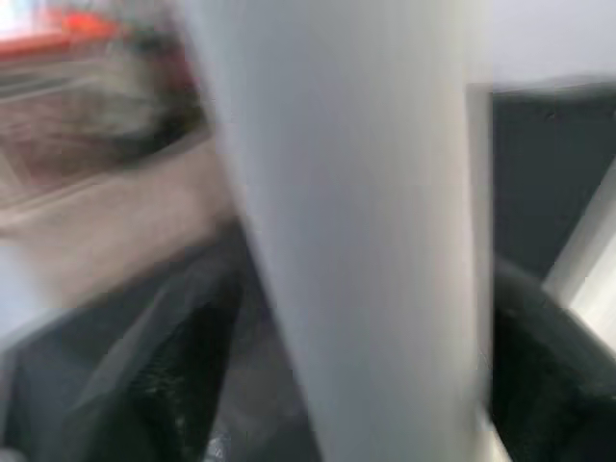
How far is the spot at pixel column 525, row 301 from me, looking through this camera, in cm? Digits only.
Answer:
6.9
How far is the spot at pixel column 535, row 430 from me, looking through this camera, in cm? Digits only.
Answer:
6.5
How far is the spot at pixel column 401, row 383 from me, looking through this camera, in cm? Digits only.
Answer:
6.1
